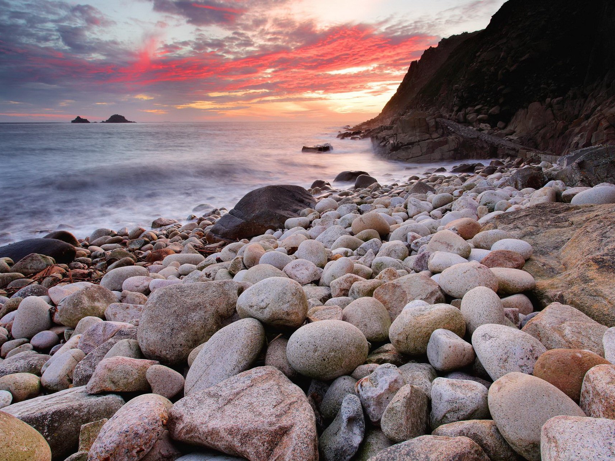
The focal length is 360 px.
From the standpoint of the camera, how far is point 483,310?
174 centimetres

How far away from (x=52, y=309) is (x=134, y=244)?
11.9 feet

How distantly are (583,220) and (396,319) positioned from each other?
7.47 feet

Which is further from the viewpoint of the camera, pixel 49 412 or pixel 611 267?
pixel 611 267

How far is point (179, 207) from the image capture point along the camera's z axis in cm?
1013

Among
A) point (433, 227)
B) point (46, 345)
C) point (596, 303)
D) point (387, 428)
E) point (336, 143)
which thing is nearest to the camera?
point (387, 428)

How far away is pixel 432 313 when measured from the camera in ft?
5.57

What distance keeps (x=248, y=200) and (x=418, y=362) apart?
5662mm

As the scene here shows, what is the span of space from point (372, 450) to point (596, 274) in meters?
1.79

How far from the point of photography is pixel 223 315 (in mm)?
2138

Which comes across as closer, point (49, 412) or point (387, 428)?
point (387, 428)

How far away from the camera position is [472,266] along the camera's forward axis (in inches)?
83.9

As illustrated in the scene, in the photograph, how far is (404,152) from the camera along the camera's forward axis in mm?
18232

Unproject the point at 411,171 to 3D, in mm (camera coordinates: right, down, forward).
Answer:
(4356, -2473, 15282)

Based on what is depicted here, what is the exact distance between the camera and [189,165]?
52.2ft

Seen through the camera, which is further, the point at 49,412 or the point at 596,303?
the point at 596,303

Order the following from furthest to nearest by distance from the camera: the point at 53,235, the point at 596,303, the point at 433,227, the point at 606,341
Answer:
the point at 53,235 → the point at 433,227 → the point at 596,303 → the point at 606,341

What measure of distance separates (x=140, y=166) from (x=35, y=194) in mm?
4479

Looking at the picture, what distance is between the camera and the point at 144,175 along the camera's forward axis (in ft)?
45.4

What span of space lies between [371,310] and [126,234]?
21.9ft

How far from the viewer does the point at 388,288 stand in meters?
2.23

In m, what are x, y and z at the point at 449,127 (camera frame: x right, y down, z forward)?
(7.57, -5.48, 19.32)

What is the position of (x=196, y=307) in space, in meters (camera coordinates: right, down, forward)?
(-0.64, 0.44, 2.08)
